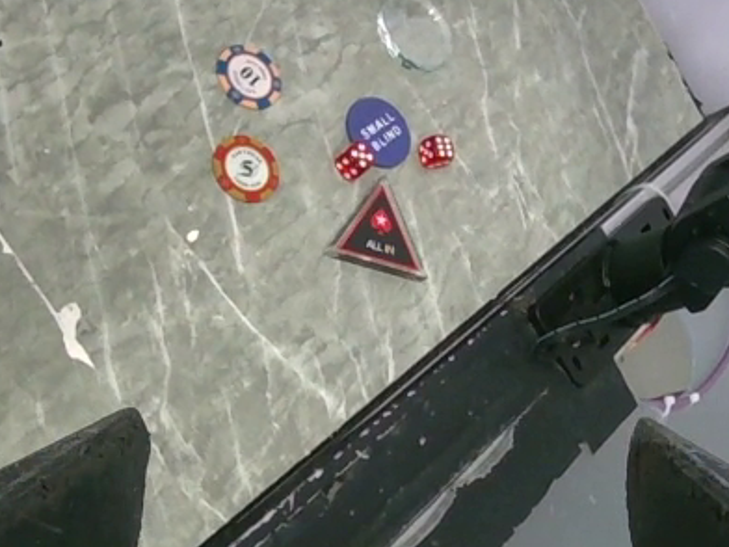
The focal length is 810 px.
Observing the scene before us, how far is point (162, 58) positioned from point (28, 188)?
110mm

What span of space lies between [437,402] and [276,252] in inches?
5.39

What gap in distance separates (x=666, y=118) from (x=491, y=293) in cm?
29.5

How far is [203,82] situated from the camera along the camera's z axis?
0.473 m

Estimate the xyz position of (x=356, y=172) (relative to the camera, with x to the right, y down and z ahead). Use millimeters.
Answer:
(-4, -61, 501)

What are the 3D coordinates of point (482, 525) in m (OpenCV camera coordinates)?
(0.074, 0.157, 0.485)

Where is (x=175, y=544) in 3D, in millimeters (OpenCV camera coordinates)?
(-92, 133, 393)

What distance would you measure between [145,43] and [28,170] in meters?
0.103

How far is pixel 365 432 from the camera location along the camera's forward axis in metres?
0.464

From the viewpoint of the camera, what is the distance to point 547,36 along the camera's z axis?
0.654m

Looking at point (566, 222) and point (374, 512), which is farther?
point (566, 222)

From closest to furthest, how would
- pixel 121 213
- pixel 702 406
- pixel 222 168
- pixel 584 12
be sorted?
pixel 121 213 < pixel 222 168 < pixel 702 406 < pixel 584 12

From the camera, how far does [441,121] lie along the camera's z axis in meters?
0.565

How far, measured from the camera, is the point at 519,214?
58.2 cm

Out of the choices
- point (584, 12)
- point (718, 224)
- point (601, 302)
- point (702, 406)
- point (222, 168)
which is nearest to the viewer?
point (222, 168)

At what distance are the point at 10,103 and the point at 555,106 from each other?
398mm

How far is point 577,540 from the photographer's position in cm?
52.4

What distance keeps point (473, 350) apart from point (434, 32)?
0.753ft

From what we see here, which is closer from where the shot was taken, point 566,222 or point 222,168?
point 222,168

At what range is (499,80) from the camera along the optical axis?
1.996ft

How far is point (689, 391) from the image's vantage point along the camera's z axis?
24.66 inches

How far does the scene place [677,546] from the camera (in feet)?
0.371

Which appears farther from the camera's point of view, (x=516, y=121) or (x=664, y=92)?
(x=664, y=92)
